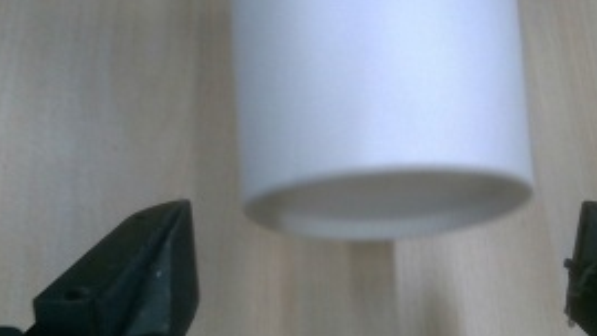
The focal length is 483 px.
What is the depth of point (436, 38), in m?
0.077
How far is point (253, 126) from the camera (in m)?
0.084
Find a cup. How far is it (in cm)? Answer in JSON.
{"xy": [378, 71], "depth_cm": 7.5}
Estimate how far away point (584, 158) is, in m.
0.161
